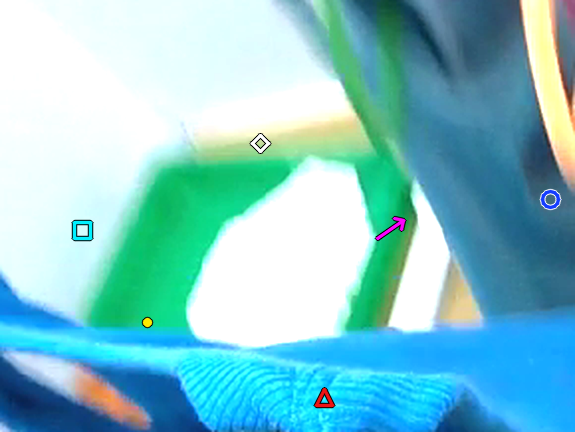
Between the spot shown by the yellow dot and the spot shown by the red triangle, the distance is 817 mm.
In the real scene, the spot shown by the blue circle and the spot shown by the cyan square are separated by 657 mm, point to point.
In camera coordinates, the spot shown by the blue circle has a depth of 485 mm.
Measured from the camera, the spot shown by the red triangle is 117 mm away.
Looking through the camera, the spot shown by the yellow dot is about 911 mm away.
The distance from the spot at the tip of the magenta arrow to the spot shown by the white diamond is 282 mm.
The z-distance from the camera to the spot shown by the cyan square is 992 mm.
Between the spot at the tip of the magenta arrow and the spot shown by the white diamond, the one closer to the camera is the spot at the tip of the magenta arrow.
